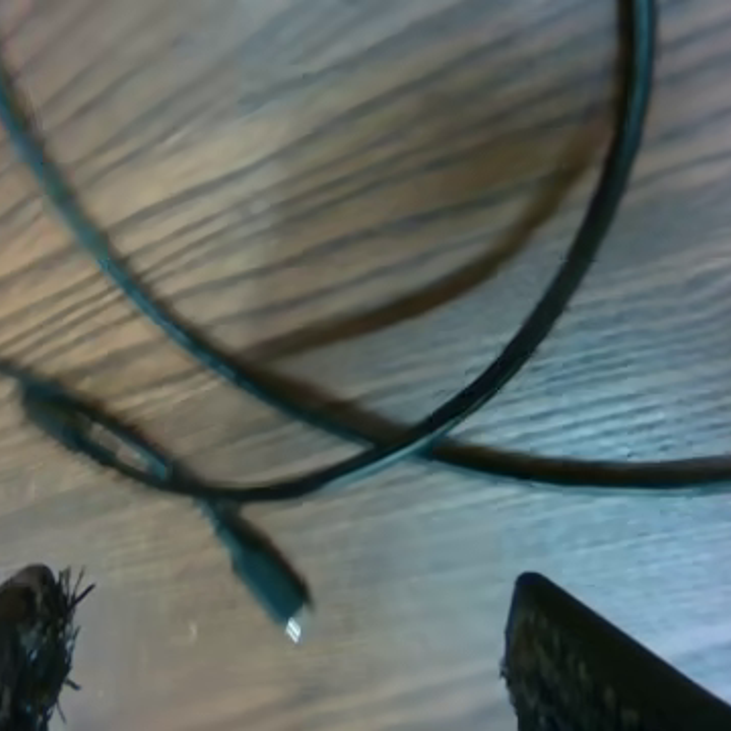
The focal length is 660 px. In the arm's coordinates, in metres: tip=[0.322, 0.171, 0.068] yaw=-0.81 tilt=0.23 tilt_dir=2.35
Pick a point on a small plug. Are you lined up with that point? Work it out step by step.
Small plug: at (277, 587)
Spot straight below the gripper: (370, 376)
Offset right in the picture ≈ -0.024 m
Offset up in the picture ≈ -0.072 m
Picture right, in the arm's axes = (cos(yaw), sin(yaw)) = (cos(-0.81), sin(-0.81)) = (0.689, -0.724)
Picture up, in the arm's axes = (-sin(yaw), cos(yaw)) = (0.724, 0.689)
Move = offset right · picture right + offset up · picture up = -0.024 · (0.689, -0.724) + (-0.072) · (0.724, 0.689) = (-0.069, -0.032) m
Goal = tip + move = (0.322, 0.171) + (-0.069, -0.032) = (0.253, 0.139) m
Distance to move = √((-0.069)² + (-0.032)²) = 0.076 m
Lined up (within 0.02 m)? 0.076 ≥ 0.02, so no
